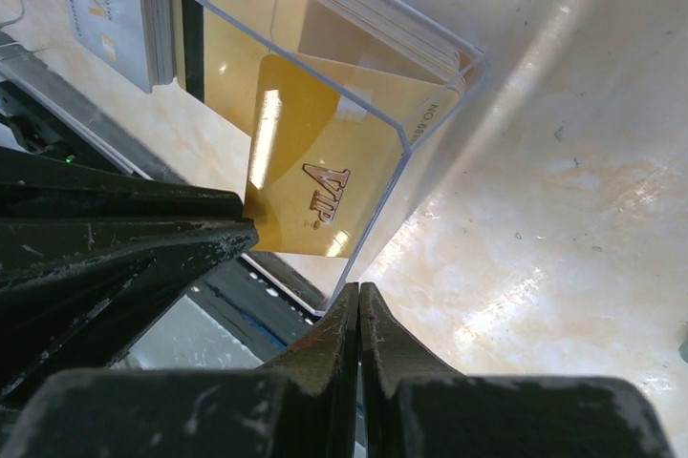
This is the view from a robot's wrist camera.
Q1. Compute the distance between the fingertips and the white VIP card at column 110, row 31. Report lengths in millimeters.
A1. Around 162 millimeters.

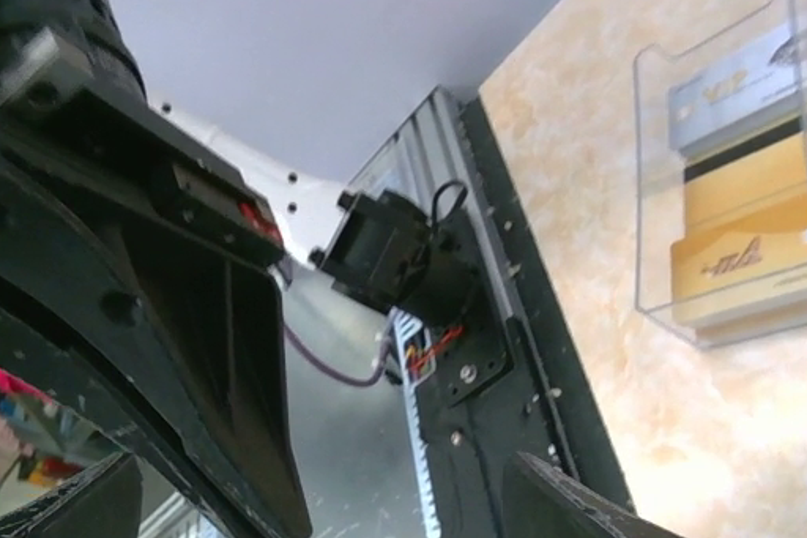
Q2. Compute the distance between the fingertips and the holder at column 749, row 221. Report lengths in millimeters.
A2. Around 343 millimeters.

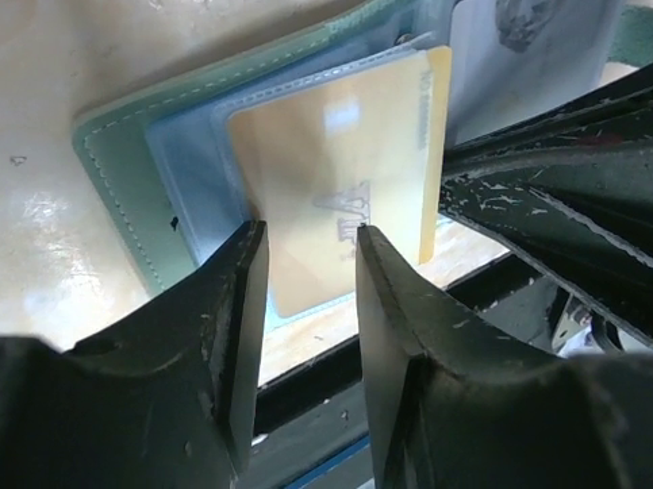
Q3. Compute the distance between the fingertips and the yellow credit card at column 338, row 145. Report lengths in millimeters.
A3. Around 26 millimeters.

